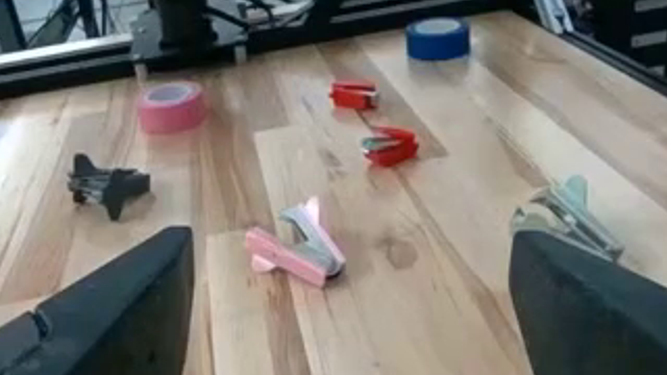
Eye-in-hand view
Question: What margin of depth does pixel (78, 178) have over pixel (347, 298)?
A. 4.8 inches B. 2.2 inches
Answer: A

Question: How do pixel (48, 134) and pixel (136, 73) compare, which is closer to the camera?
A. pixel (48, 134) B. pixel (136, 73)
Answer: A

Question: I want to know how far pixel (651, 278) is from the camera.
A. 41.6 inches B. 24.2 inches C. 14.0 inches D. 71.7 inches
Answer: C

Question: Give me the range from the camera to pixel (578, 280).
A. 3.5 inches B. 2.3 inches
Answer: A

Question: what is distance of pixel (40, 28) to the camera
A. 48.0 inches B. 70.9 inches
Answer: B

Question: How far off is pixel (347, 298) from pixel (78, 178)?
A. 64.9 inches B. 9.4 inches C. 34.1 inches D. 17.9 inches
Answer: B

